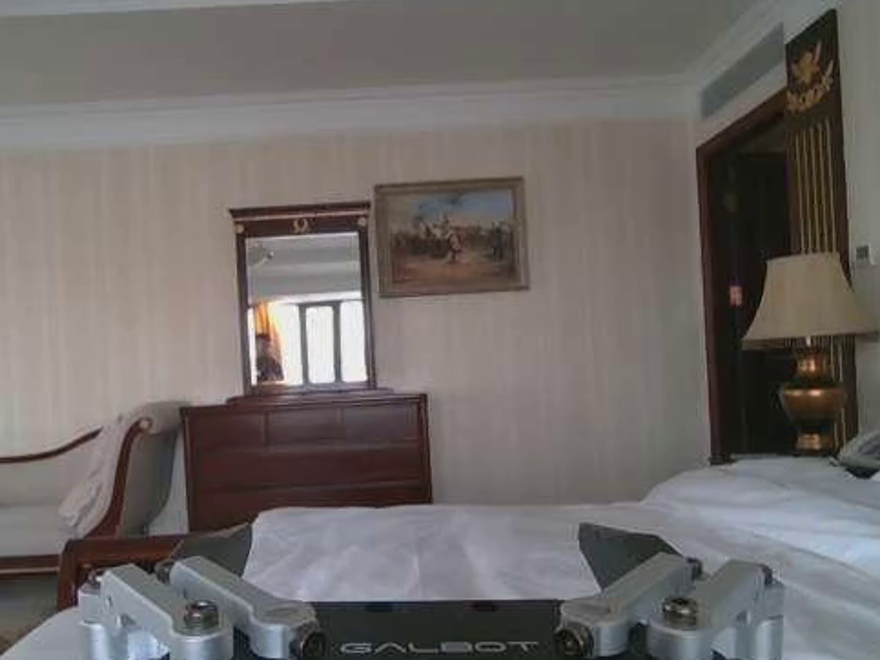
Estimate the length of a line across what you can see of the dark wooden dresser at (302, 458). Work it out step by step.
Actual size ≈ 112.4 cm
Edges: (186, 466), (426, 451)
Size in the image = √((426 - 186)² + (466 - 451)²) = 240 px
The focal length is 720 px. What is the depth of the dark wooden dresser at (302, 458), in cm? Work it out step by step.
Distance from the camera = focal length × actual size / size in the image = 720 × 112.4 / 240 = 337.2 cm
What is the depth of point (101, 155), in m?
3.806
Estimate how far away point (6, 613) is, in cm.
311.6
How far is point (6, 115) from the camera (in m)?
3.750
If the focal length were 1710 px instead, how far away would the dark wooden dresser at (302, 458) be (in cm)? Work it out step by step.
Distance from the camera = focal length × actual size / size in the image = 1710 × 112.4 / 240 = 800.9 cm
